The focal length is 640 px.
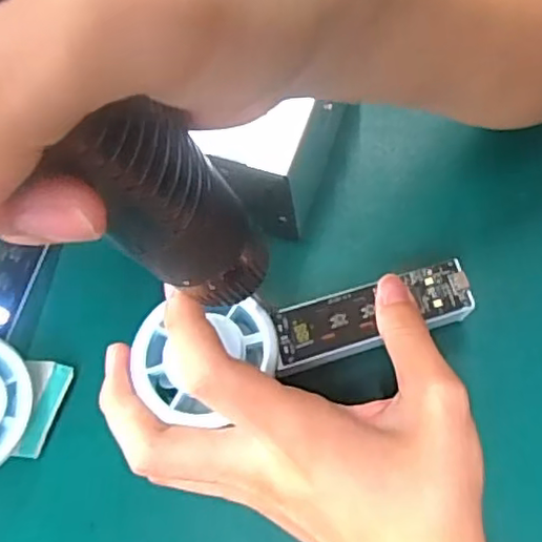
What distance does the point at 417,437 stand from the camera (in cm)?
25.3

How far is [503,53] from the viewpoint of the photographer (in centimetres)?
23.3

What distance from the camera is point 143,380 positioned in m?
0.282

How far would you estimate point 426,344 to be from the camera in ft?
0.890

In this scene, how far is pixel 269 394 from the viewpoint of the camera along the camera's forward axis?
0.819ft

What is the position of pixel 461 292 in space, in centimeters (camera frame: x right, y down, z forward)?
(9.2, 1.0, 29.9)

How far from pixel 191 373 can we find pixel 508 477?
0.164 m

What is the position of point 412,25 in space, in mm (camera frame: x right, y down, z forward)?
(45, -78, 189)

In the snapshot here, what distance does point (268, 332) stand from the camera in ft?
0.934

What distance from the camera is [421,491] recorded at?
0.246 metres

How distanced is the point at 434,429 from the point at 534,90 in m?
0.150

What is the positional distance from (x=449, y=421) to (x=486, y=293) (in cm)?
10.2

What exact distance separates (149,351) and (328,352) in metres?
0.075

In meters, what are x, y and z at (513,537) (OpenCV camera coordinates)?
(0.110, 0.117, 0.295)

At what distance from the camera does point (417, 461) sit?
249 millimetres

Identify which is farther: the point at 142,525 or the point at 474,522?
the point at 142,525

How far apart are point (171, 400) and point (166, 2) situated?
20.2 cm

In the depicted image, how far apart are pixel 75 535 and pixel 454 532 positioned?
0.168 metres

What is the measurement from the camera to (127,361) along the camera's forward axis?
11.28 inches
